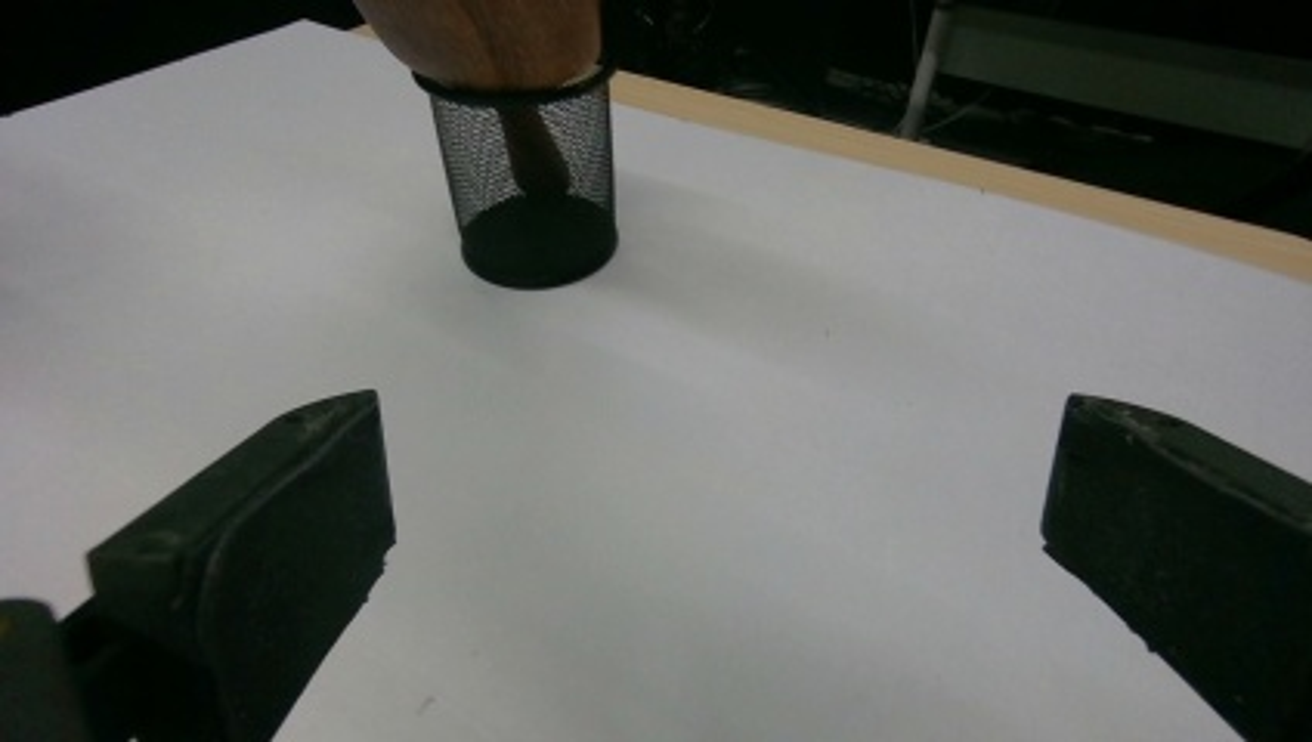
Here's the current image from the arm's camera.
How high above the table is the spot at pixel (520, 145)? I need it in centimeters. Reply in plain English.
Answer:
It's 7.4 cm up.
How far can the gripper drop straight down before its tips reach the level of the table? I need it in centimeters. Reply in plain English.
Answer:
The tips are 12.3 cm up.
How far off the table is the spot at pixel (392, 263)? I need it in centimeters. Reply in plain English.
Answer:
Its height is 0.0 cm.
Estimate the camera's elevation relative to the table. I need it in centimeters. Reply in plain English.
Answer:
The camera is at 20.7 cm.
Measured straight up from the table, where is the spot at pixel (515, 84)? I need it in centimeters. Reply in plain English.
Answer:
It's 10.1 cm up.
